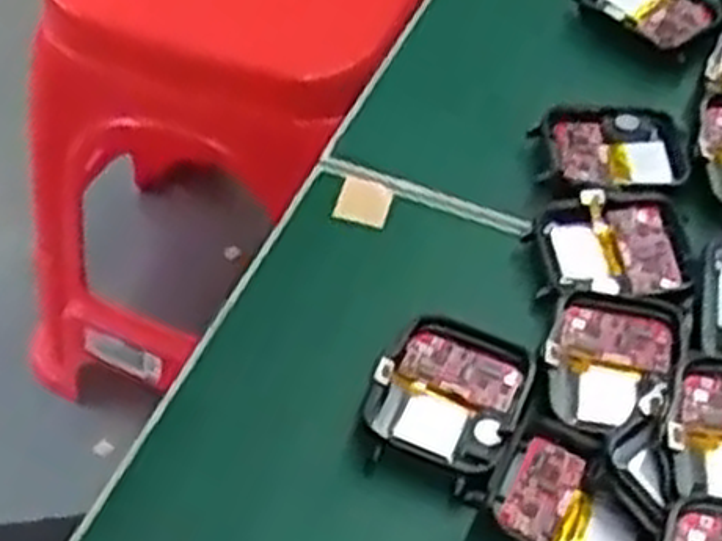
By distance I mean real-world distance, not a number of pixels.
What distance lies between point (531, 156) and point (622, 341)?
94 mm

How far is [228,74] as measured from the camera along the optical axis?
0.87 m

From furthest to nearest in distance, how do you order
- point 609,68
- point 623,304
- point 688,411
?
point 609,68, point 623,304, point 688,411

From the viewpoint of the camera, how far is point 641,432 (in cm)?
28.4

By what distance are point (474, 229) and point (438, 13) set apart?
0.450 feet

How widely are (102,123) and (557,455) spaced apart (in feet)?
2.26

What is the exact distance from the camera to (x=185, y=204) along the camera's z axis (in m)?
1.35

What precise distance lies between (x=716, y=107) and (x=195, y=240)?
1.01 metres

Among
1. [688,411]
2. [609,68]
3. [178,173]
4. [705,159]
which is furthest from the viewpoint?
[178,173]

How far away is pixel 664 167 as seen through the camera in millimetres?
368

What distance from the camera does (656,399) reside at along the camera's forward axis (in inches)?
11.28

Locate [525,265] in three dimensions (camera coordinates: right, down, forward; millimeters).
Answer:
(47, -1, 347)

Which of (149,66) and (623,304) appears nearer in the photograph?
(623,304)

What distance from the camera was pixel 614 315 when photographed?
0.32 metres

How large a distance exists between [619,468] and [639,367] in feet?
0.14

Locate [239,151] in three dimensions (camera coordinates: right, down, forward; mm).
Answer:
(-88, -87, 902)

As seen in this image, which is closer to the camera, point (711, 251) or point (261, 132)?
point (711, 251)

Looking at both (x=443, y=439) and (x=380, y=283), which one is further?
(x=380, y=283)

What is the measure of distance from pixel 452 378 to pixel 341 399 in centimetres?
3.1

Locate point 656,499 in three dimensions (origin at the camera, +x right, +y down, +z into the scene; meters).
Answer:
(0.070, 0.054, 0.280)

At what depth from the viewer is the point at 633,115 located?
14.94 inches

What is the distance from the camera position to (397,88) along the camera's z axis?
1.557 feet

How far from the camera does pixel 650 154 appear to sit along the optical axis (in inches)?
14.71
